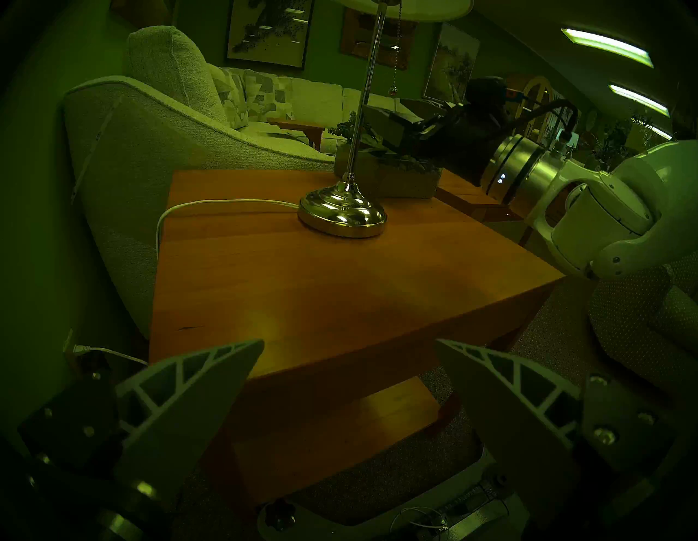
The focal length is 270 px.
Of pixel (298, 120) and pixel (397, 113), is the latter farther from the camera? No.
i need the depth for pixel (177, 225) 350 millimeters.
Between pixel (336, 401) and pixel (406, 229), which is at greater depth? Pixel (406, 229).
How far is pixel (448, 299) from me, looking through this camera? 322 millimeters.
Now find how far pixel (319, 280) is from pixel (336, 401). 131 millimeters.
Pixel (319, 280) is how far from the camera? 306 millimeters.
